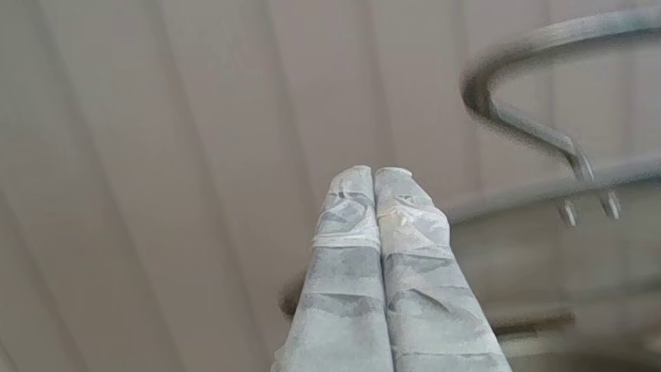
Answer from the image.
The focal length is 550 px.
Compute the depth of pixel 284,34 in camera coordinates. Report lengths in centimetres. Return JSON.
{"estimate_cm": 41.9}
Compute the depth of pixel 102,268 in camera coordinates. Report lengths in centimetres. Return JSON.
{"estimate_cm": 44.4}
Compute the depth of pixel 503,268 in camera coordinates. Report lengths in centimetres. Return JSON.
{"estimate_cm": 51.8}
